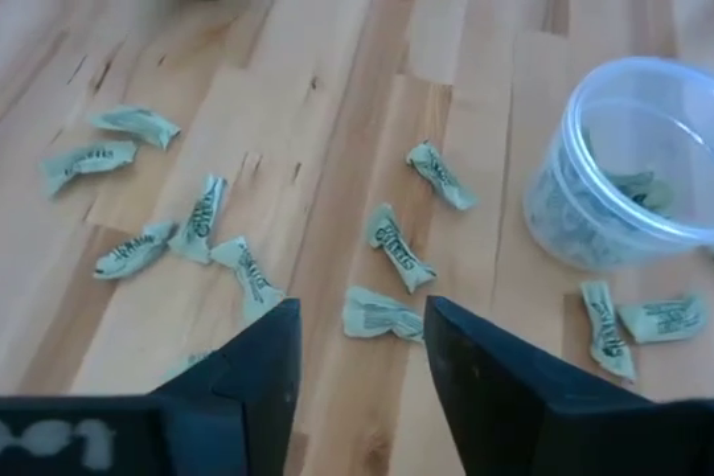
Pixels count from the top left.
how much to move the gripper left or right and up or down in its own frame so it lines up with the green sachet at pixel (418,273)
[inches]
It's 1.7 in right and 1.9 in down in the gripper's frame.
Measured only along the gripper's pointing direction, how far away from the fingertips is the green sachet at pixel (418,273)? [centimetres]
13.6 cm ahead.
